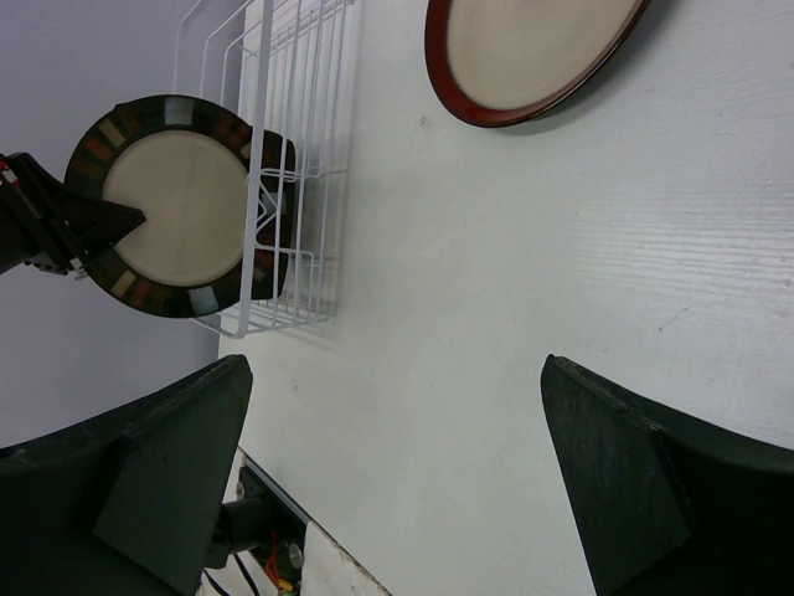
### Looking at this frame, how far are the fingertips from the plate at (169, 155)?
Roughly 44.5 cm

